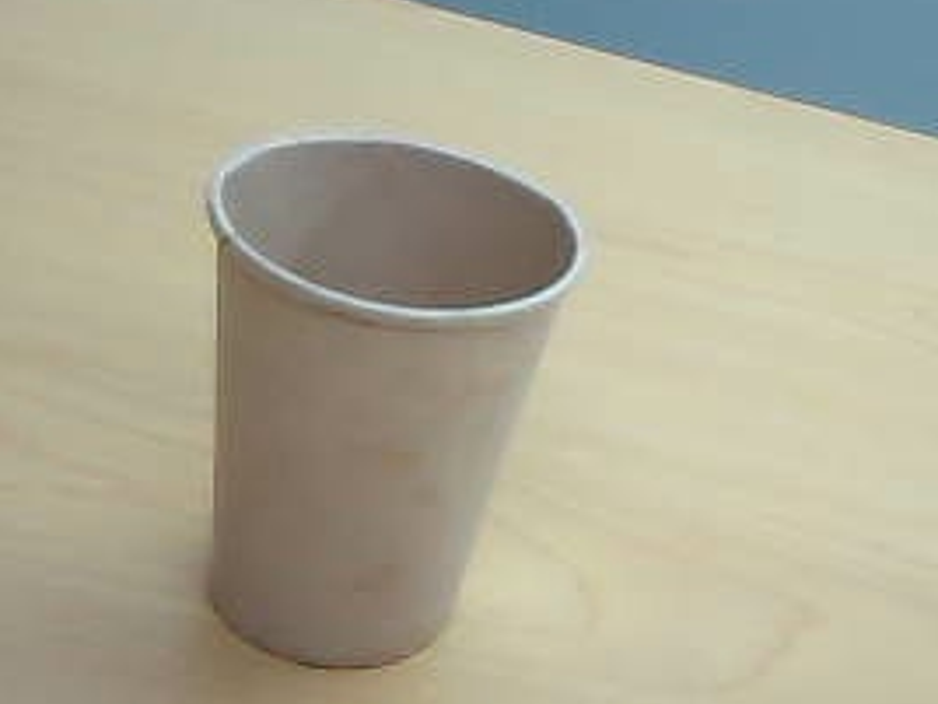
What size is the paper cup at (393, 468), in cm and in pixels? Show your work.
Real span ≈ 11.0 cm
Edge pixels: (393, 141), (393, 660)
Span in pixels = 660 − 141 = 519 px
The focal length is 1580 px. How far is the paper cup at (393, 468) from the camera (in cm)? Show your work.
Distance from the camera = focal length × real span ÷ span in pixels = 1580 × 11.0 ÷ 519 = 33.5 cm
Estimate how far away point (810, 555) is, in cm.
41.3
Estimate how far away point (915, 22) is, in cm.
71.0
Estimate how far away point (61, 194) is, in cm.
47.9
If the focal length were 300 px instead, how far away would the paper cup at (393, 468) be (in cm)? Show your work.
Distance from the camera = focal length × real span ÷ span in pixels = 300 × 11.0 ÷ 519 = 6.4 cm
